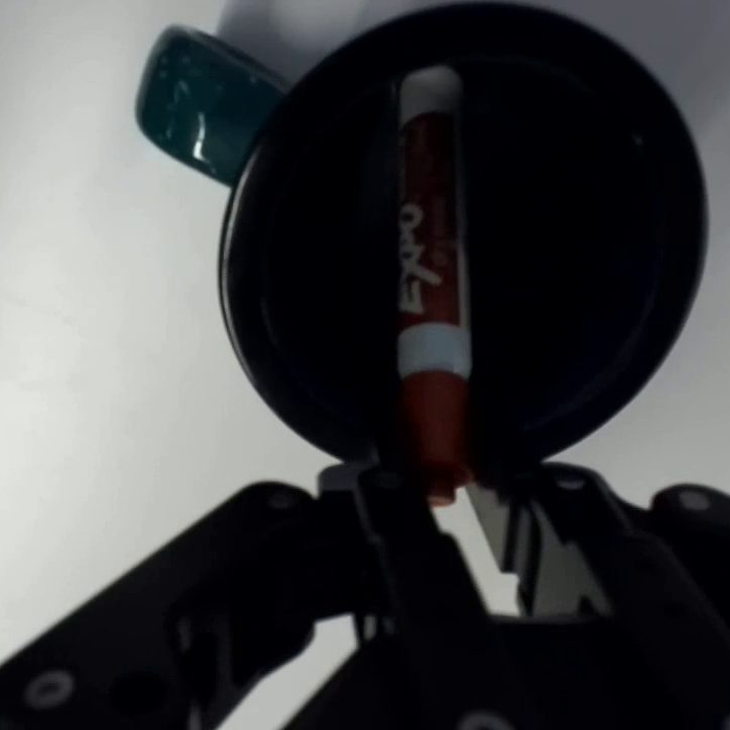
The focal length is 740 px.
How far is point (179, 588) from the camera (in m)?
0.099
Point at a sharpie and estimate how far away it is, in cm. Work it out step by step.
Position in the image: (432, 222)
Endpoints: (398, 286), (466, 286)
Apparent size = 466 - 398 = 68 px
Physical size: about 1.6 cm
Depth = focal length * physical size / apparent size = 740 * 1.6 / 68 = 17.4 cm
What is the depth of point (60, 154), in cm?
23.8
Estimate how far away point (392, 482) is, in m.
0.127
